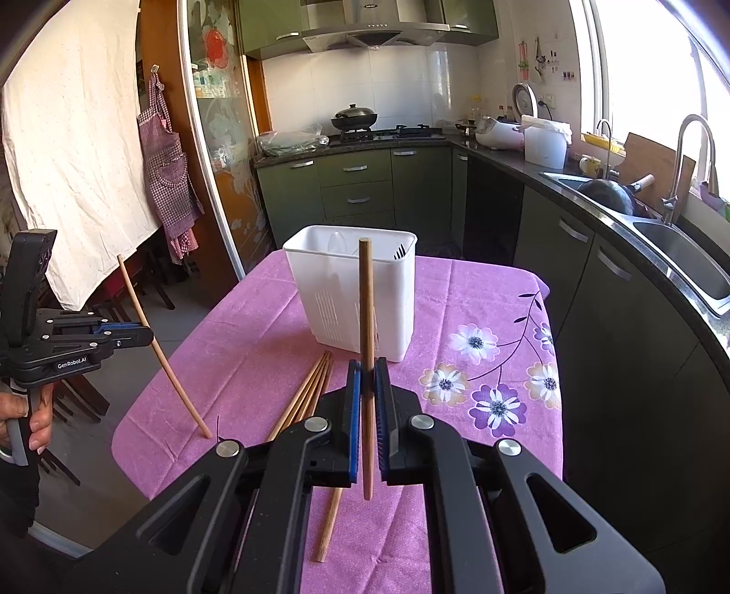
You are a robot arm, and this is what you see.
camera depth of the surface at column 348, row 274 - 11.3 inches.
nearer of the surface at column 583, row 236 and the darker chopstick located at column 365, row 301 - The darker chopstick located at column 365, row 301.
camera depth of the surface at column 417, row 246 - 78.6 inches.
